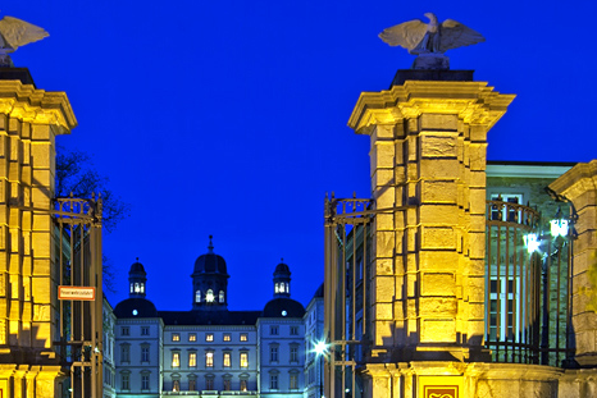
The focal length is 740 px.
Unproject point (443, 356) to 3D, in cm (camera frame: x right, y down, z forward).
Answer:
(229, 251, 1187)

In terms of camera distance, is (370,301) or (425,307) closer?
(425,307)

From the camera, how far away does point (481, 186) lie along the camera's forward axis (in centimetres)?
1294

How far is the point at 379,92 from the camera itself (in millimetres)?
12687

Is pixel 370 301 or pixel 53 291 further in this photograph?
pixel 370 301

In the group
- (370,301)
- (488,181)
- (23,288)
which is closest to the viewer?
(23,288)

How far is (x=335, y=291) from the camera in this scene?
1280cm

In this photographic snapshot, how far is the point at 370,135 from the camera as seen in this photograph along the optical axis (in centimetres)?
1348

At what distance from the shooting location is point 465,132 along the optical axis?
12876 mm

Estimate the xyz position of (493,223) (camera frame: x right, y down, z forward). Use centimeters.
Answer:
(333, 46, 1331)

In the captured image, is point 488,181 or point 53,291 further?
point 488,181

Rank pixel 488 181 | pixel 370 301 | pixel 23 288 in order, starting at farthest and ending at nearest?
pixel 488 181 → pixel 370 301 → pixel 23 288

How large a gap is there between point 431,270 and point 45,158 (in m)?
6.69

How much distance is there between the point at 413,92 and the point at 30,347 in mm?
7415

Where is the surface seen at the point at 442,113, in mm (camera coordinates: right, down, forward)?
(2294, -1347, 12655)

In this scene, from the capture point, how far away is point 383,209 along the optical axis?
12.8 m

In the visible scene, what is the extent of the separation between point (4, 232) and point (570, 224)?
9886 millimetres

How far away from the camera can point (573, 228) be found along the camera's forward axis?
45.7 ft

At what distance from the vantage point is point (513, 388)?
12.2 meters

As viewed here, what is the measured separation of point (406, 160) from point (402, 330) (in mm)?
2809

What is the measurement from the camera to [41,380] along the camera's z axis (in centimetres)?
1131

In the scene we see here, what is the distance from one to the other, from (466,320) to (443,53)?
452 cm

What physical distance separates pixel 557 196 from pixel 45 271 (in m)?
9.41
